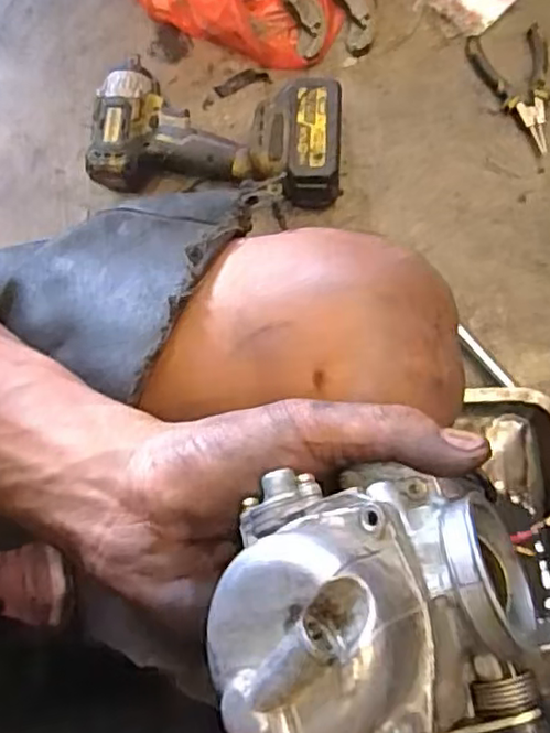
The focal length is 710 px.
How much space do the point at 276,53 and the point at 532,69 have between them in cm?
29.0

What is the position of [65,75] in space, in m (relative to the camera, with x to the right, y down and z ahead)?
(-0.238, -0.333, 0.761)

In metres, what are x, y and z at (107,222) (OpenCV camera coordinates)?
(-0.089, -0.079, 0.369)

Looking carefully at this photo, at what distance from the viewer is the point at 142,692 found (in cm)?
37.1

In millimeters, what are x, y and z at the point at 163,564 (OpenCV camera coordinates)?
(-37, 62, 251)

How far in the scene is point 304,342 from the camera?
0.300m

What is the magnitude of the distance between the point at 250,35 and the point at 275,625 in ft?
2.309

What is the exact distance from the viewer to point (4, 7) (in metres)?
0.777

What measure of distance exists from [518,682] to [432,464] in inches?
2.47

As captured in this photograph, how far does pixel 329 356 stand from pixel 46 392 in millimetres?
114

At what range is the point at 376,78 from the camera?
75.5 centimetres

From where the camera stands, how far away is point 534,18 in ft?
2.467

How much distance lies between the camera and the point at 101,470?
0.860ft

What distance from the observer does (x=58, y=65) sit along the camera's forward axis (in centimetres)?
76.2

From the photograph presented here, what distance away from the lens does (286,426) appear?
0.248m

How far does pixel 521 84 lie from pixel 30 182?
1.832ft

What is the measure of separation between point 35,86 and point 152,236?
515 millimetres

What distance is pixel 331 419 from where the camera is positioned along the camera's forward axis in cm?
24.8
